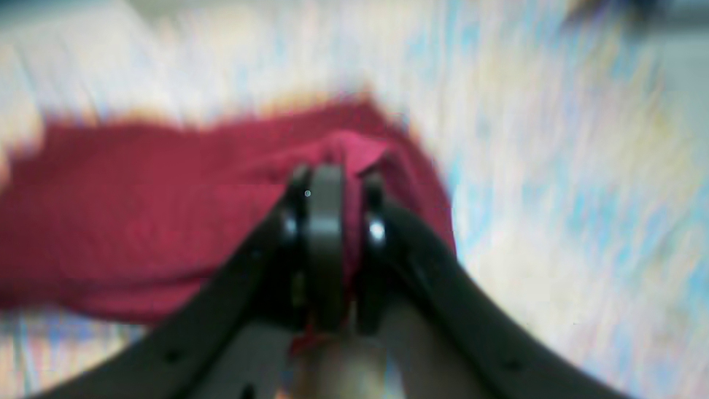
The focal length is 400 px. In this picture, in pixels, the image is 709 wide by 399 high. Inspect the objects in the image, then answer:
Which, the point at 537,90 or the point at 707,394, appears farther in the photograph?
the point at 537,90

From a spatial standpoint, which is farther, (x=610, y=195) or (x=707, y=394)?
(x=610, y=195)

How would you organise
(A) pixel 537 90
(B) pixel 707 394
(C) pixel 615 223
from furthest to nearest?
(A) pixel 537 90 → (C) pixel 615 223 → (B) pixel 707 394

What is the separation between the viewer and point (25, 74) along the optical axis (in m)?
0.684

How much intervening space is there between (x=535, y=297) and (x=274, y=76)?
1.344 feet

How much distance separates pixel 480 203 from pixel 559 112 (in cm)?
13.3

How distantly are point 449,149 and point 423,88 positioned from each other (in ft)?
0.315

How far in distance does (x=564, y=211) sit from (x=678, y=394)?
0.495ft

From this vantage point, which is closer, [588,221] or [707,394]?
[707,394]

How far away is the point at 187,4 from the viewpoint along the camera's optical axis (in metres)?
0.619

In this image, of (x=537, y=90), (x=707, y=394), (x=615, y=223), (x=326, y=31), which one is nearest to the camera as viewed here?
(x=707, y=394)

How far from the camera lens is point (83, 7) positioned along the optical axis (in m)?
0.763

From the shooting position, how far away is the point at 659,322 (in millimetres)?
292

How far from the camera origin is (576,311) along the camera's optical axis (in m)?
0.307

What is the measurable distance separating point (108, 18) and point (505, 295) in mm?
806

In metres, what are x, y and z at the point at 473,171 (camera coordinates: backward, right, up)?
(-0.393, 0.115, 0.027)

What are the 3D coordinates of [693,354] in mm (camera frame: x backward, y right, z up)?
(-277, 233, -107)

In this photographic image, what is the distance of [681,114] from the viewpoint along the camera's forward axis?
38.2 centimetres

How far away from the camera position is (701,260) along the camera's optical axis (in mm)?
309

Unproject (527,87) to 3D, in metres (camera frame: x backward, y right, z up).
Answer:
(-0.437, 0.184, 0.120)

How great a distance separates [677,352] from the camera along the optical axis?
0.280 m

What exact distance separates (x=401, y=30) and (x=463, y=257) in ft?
1.073

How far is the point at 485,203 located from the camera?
372 mm
